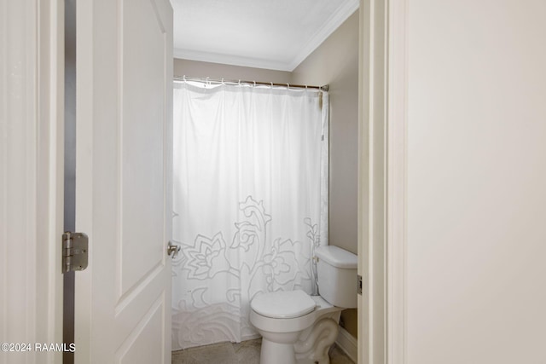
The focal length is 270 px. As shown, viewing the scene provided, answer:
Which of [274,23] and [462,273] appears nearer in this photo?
[462,273]

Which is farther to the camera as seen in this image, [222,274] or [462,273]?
[222,274]

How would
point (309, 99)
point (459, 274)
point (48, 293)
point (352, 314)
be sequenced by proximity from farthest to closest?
point (309, 99)
point (352, 314)
point (459, 274)
point (48, 293)

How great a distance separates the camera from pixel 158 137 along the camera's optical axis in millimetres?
1104

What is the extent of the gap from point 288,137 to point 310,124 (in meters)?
0.23

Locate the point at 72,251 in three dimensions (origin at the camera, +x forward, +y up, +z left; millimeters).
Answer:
(574, -148, 430)

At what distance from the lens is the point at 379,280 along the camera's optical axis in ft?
2.56

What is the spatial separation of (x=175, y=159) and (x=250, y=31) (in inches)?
53.6

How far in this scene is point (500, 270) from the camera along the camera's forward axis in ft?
3.13

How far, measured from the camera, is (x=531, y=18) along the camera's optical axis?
1003 millimetres

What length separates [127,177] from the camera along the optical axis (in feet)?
2.61

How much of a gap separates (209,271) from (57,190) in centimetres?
174

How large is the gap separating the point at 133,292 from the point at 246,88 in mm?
1784

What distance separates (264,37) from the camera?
2.55 meters

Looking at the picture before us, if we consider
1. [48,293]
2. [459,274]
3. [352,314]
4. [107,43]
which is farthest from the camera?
[352,314]

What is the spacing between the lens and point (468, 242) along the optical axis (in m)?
0.89

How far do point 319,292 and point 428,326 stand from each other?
4.19 feet

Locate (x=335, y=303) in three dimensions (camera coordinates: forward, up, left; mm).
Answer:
(1816, -821, -425)

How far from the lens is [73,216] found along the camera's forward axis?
2.16ft

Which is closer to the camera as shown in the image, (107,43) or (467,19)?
(107,43)

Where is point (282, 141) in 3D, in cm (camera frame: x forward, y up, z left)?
(229, 34, -8)

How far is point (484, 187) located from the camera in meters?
0.92

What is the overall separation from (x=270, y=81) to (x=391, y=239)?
9.08ft
